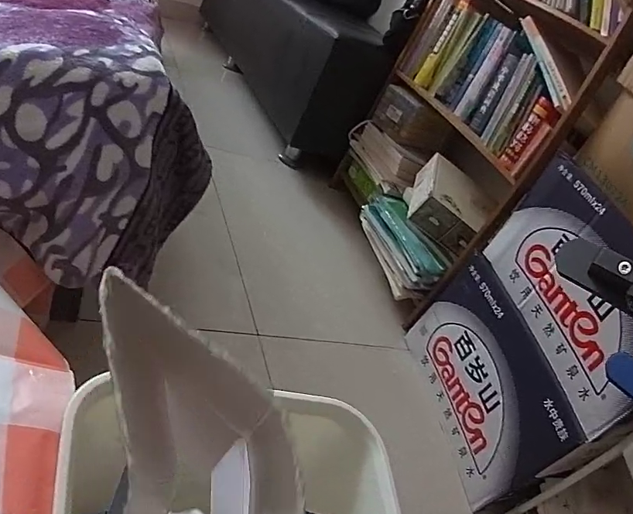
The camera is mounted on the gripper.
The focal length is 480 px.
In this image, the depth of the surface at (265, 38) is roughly 137.5 centimeters.
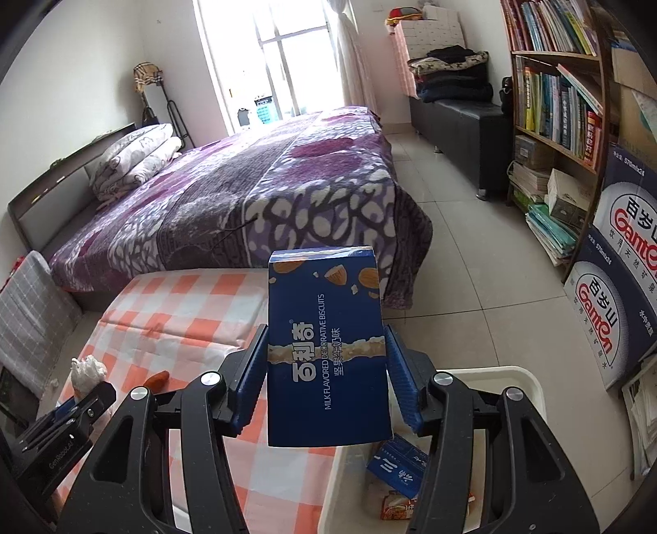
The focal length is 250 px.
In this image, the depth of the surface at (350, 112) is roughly 119.1 centimeters.
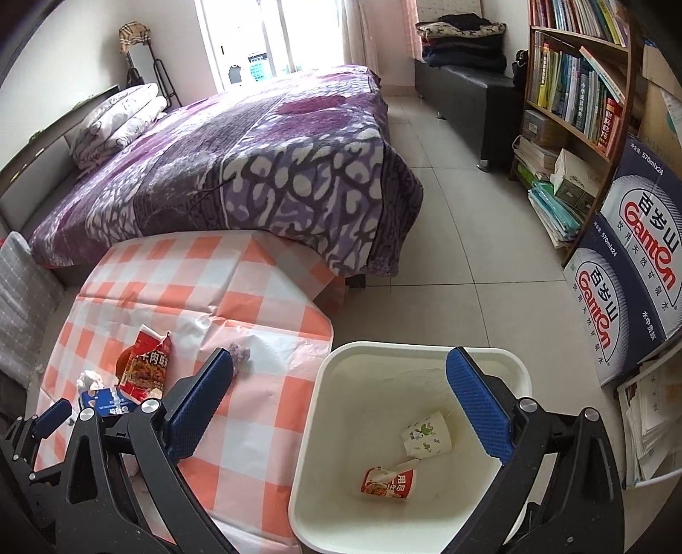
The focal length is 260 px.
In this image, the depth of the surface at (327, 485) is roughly 26.3 centimeters.
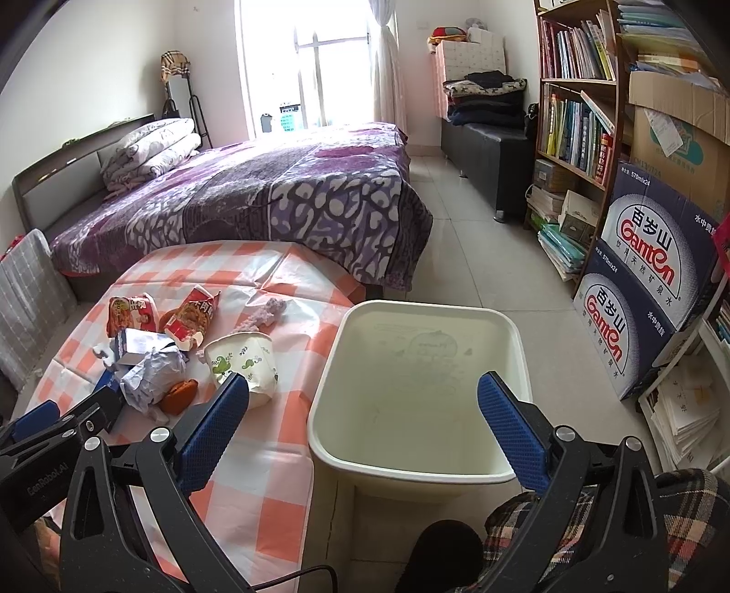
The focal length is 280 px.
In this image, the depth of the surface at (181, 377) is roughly 27.9 centimeters.
